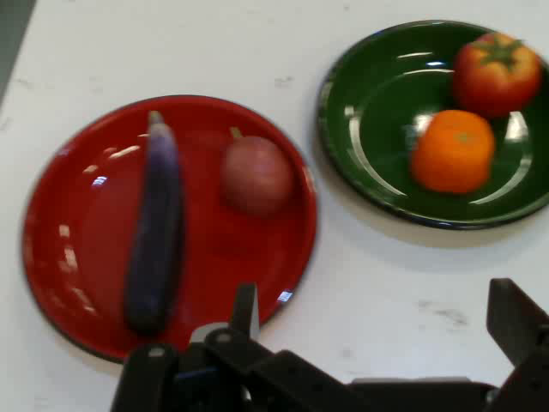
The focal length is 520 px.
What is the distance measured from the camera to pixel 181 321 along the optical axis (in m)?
0.41

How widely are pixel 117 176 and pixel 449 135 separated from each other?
288mm

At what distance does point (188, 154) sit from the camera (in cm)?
47.6

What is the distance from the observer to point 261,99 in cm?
50.6

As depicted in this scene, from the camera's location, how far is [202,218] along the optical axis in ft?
1.47

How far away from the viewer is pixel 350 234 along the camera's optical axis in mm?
434

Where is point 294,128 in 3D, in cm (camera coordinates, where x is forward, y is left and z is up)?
(48.8, -1.8, 7.3)

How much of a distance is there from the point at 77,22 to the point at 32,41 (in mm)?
52

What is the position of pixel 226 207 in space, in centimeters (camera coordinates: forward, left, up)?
(45.3, 4.2, -0.2)

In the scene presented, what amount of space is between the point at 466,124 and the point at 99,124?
31.0cm

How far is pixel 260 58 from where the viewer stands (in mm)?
530

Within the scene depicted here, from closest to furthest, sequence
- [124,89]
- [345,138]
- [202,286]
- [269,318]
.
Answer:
1. [269,318]
2. [202,286]
3. [345,138]
4. [124,89]

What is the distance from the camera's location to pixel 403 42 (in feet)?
1.61

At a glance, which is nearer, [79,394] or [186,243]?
[79,394]

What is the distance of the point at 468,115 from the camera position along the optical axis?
423mm

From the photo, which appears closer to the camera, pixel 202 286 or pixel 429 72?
pixel 202 286

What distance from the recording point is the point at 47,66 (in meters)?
0.55

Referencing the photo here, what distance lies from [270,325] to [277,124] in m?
0.19

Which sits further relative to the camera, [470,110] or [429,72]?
[429,72]

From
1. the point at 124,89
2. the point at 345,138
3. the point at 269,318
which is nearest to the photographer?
the point at 269,318

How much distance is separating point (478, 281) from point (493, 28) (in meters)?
0.27

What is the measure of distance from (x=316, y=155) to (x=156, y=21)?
0.802ft

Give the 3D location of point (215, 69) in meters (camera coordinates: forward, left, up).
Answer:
(0.528, 0.060, 0.139)
